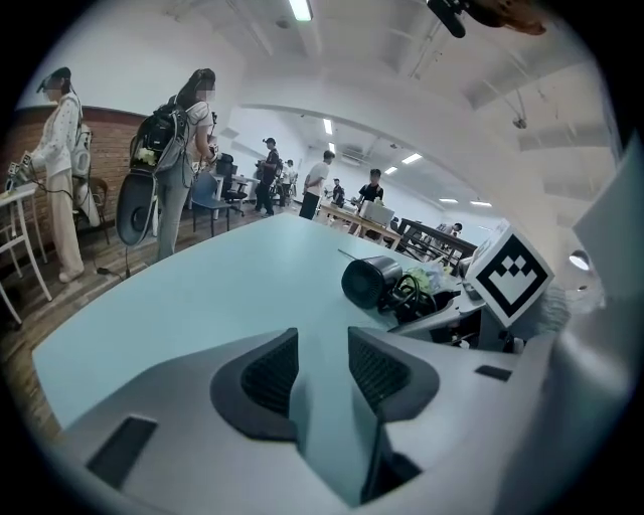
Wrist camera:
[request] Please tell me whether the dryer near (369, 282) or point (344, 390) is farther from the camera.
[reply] The dryer near (369, 282)
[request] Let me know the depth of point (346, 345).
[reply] Around 0.165 m
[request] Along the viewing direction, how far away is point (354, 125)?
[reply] Around 1.941 m
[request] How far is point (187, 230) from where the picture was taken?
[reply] Around 1.685 m
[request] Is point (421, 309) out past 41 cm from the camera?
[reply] No
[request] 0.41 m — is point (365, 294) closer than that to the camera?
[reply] Yes
